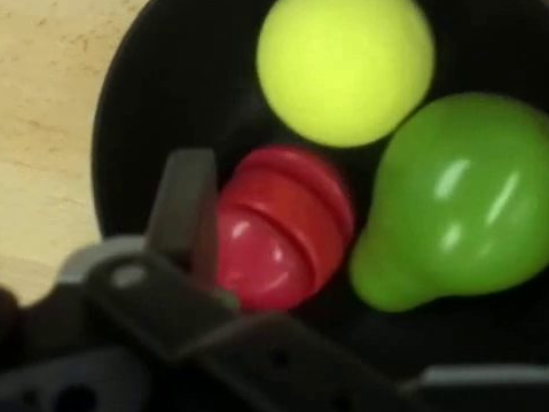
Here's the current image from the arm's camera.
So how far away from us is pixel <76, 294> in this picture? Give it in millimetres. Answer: 117 mm
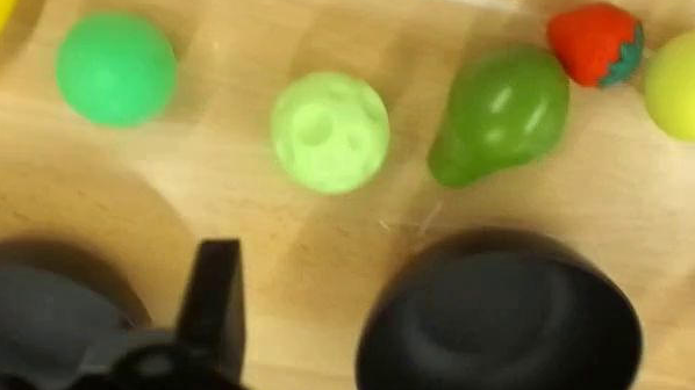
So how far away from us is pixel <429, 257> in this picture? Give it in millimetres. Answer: 498 mm
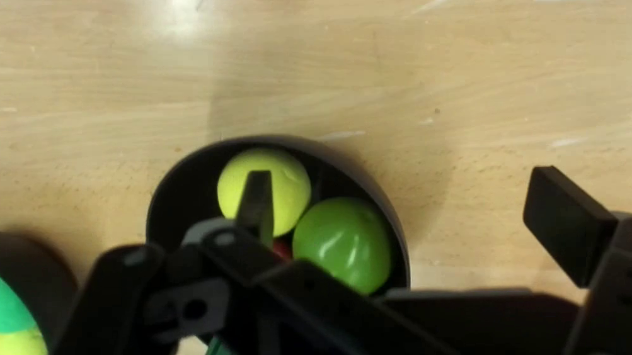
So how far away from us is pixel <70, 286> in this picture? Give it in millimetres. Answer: 411 mm
